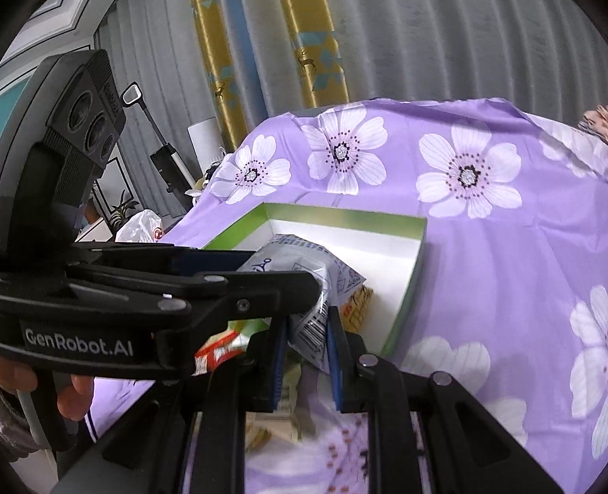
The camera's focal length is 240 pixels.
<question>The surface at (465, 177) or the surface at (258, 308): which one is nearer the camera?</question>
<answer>Comparing the surface at (465, 177) and the surface at (258, 308), the smaller distance from the camera belongs to the surface at (258, 308).</answer>
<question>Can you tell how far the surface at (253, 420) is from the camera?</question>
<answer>The z-distance from the camera to the surface at (253, 420) is 15.2 cm.</answer>
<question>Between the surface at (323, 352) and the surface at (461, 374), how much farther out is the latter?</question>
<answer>Relative to the surface at (323, 352), the surface at (461, 374) is further back by 6.5 cm.</answer>
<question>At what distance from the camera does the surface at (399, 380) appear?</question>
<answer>Measured from the camera, the surface at (399, 380) is 6.2 cm away.</answer>
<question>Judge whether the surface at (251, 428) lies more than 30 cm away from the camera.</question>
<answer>No</answer>
